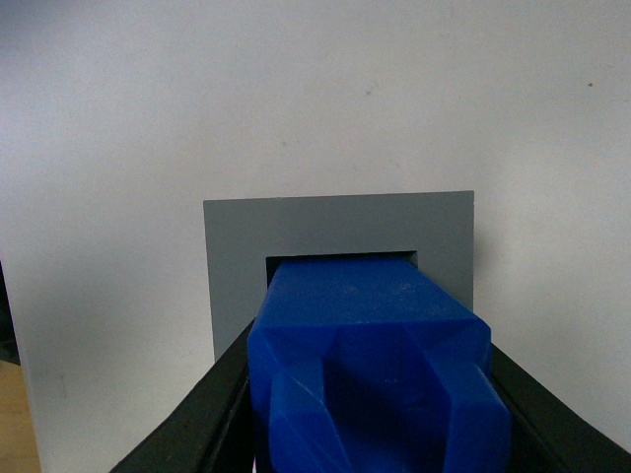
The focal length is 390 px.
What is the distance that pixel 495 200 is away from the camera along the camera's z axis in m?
0.217

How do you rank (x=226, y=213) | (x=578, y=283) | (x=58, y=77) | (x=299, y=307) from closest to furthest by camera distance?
1. (x=299, y=307)
2. (x=226, y=213)
3. (x=58, y=77)
4. (x=578, y=283)

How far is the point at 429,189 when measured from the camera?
0.704 feet

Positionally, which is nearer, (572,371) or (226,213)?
(226,213)

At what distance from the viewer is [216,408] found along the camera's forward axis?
0.219ft

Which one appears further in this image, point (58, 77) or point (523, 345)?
point (523, 345)

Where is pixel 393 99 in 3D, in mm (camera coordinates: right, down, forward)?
(42, -77, 210)

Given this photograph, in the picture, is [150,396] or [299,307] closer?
[299,307]

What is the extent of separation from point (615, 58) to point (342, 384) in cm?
25.1

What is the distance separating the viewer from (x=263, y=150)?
0.686 ft

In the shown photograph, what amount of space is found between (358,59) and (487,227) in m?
0.115

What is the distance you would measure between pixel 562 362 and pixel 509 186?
107mm

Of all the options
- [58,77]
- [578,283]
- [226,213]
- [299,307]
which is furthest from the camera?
[578,283]

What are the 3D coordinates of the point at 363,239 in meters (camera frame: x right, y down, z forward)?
(0.015, 0.000, 0.127)

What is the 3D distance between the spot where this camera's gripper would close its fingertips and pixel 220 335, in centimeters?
5.2

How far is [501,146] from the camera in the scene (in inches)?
8.46

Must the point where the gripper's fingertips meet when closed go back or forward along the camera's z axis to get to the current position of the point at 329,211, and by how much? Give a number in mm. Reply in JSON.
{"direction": "forward", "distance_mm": 25}

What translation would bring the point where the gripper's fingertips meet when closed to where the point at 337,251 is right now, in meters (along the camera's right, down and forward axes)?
(-0.001, -0.019, 0.027)

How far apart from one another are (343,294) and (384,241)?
42 millimetres

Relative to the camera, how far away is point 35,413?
0.702 feet

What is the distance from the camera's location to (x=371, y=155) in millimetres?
212

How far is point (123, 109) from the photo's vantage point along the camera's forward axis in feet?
0.671

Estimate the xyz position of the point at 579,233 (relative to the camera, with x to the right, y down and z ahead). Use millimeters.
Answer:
(149, -5, 221)

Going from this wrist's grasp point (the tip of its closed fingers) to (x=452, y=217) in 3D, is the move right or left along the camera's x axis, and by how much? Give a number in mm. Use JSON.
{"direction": "right", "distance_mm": 37}

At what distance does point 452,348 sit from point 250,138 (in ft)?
0.546

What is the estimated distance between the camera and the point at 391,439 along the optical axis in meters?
0.072

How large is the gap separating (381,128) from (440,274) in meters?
0.109
